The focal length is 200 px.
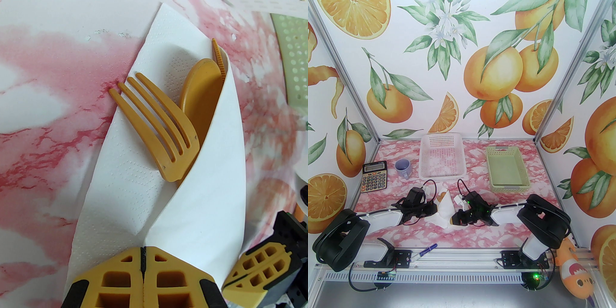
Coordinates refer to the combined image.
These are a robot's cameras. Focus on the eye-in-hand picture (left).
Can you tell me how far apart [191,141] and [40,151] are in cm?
5.9

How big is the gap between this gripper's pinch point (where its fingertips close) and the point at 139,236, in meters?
0.008

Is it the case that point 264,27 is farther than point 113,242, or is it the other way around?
point 264,27

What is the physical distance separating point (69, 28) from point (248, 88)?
151mm

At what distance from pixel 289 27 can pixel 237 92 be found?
0.250 meters

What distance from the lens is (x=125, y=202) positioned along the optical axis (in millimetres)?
85

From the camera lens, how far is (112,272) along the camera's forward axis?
68mm

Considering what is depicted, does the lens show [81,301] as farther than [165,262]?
No

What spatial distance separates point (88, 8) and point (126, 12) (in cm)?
1.9

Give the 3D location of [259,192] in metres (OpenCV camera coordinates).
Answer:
(0.116, 0.042, 0.198)

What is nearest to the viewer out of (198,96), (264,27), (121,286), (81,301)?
(81,301)

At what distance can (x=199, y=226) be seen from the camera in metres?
0.111

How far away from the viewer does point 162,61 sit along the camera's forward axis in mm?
92

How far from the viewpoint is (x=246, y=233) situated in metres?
0.192

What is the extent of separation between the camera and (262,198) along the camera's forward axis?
0.209 meters

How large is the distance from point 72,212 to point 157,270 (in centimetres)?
4.0

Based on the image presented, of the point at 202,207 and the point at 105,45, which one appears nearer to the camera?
the point at 105,45

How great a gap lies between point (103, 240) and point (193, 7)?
147 millimetres

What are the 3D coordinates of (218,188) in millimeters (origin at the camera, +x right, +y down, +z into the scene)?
(38, 20, 114)

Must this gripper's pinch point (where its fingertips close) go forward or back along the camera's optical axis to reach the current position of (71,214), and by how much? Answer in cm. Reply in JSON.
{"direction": "back", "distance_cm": 2.0}

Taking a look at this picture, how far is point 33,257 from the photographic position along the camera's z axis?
60 mm

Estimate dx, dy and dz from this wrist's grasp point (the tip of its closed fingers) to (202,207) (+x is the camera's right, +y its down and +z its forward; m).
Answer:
(0.037, -0.017, 0.018)

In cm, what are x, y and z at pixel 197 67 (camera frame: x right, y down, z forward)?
(2.2, -4.2, 9.2)

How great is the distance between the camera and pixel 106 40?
73mm

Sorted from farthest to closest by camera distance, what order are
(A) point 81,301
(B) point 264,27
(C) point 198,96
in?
1. (B) point 264,27
2. (C) point 198,96
3. (A) point 81,301

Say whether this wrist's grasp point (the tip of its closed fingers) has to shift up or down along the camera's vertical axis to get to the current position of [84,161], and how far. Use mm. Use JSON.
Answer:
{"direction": "up", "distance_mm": 43}

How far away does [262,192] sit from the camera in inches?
8.15
